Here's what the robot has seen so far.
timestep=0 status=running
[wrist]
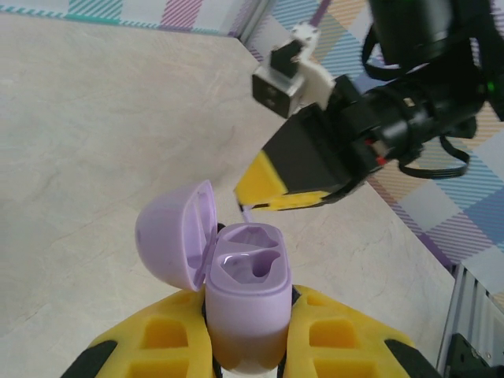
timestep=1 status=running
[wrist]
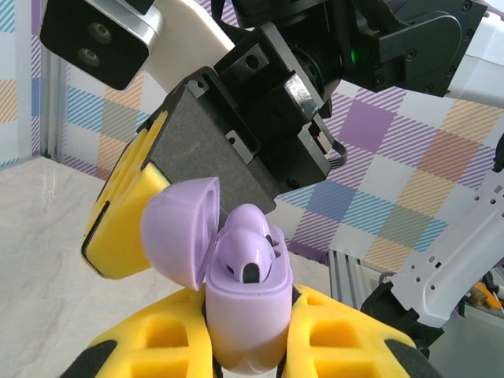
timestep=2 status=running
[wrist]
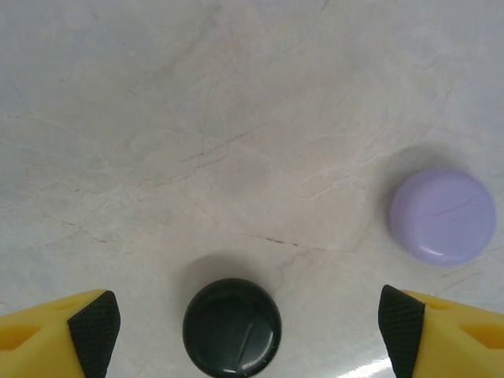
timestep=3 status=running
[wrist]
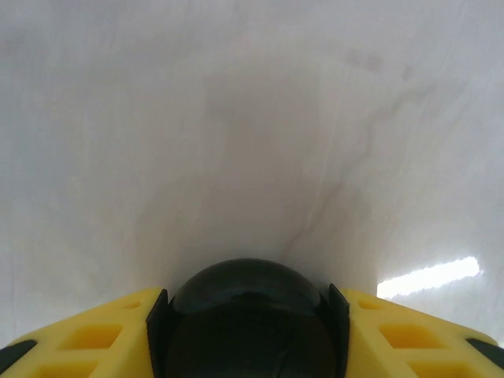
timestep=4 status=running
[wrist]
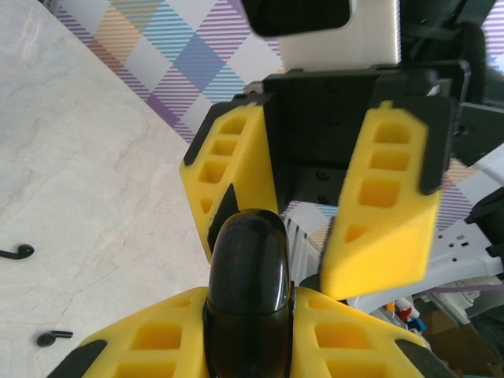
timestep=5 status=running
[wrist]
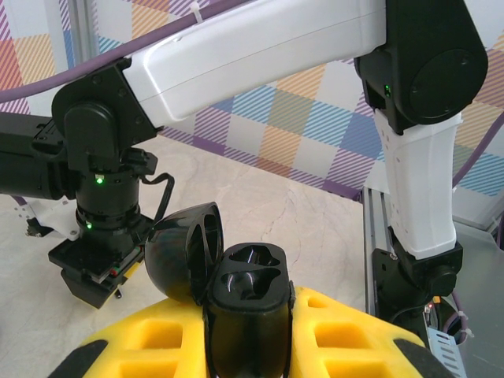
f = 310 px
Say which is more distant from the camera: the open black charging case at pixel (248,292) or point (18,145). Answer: Point (18,145).
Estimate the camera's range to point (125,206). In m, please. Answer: About 0.290 m.
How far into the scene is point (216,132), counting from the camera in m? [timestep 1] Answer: About 0.113 m.
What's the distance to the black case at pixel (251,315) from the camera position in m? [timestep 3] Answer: About 0.069 m.
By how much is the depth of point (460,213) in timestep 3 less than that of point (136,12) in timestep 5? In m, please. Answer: 0.591 m.
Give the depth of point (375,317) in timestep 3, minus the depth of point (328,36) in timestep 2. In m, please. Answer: -0.094 m.
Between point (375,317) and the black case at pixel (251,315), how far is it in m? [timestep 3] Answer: About 0.028 m.
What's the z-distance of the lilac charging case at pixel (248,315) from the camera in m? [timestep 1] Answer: About 0.061 m.
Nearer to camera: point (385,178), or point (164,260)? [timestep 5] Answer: Point (164,260).
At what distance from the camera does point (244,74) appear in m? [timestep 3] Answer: About 0.078 m.
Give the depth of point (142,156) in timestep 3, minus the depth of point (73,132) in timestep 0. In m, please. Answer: -0.258 m.
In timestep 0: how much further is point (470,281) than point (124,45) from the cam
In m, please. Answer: About 0.135 m.
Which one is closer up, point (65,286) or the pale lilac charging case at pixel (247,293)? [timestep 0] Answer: The pale lilac charging case at pixel (247,293).
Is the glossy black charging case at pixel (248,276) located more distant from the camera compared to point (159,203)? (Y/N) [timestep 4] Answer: N.
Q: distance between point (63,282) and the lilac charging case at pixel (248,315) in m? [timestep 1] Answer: About 0.473 m.
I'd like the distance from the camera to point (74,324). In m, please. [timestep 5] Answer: About 0.356 m.
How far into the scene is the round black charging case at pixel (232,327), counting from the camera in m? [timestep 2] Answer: About 0.148 m.
